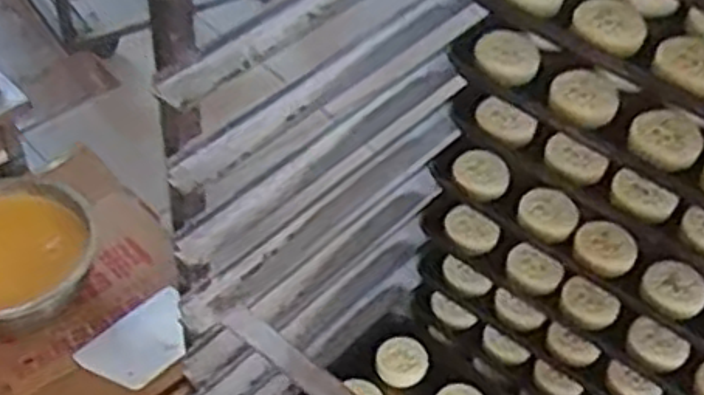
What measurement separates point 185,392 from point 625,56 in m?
0.604

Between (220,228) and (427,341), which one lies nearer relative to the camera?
(220,228)

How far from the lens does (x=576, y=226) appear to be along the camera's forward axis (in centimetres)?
113.1

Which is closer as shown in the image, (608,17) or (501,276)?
(608,17)

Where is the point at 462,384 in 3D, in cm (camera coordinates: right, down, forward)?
(15.2, 25.7, 127.5)

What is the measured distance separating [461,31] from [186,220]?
1.244 ft

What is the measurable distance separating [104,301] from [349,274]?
0.308m

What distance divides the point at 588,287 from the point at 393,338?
0.289 m

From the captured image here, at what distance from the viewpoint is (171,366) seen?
108.4 cm

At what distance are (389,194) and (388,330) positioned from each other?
0.870 ft

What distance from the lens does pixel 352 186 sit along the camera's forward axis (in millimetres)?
1057

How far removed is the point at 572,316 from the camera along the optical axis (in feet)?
3.844

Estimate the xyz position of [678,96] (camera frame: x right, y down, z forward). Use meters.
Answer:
(0.320, -0.099, 0.934)

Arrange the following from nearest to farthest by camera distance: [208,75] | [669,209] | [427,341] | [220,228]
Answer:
1. [208,75]
2. [220,228]
3. [669,209]
4. [427,341]

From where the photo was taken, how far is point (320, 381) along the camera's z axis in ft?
2.971

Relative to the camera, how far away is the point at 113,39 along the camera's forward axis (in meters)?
2.312

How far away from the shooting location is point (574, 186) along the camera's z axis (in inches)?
43.66

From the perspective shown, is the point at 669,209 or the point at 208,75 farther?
the point at 669,209

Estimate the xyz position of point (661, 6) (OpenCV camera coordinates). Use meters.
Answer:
(0.332, -0.204, 1.024)

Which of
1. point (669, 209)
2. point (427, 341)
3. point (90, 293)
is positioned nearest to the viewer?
point (669, 209)

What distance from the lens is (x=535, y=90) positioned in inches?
41.69

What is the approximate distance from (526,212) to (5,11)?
1.688 m

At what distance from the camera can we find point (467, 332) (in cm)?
141.1
